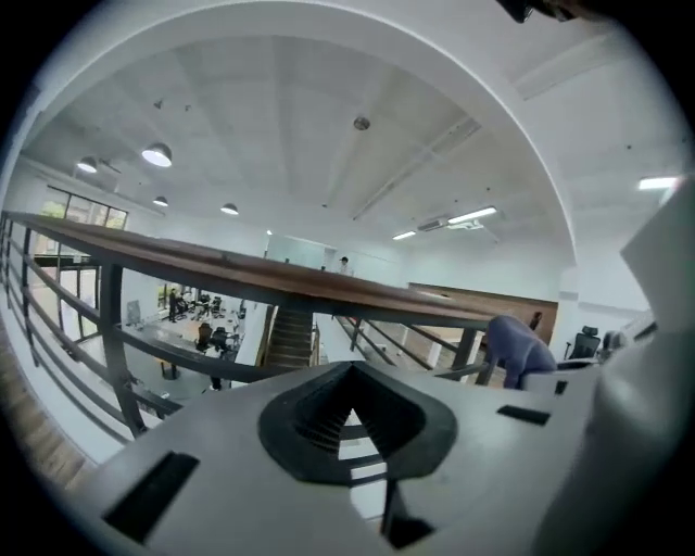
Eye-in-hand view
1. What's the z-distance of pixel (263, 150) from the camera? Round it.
309 centimeters
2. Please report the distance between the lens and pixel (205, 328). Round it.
445 centimeters
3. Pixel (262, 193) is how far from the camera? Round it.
528 centimeters
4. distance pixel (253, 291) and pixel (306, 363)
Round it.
457 centimeters
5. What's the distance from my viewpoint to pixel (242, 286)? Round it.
26 centimeters
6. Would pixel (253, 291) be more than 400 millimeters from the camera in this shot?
no
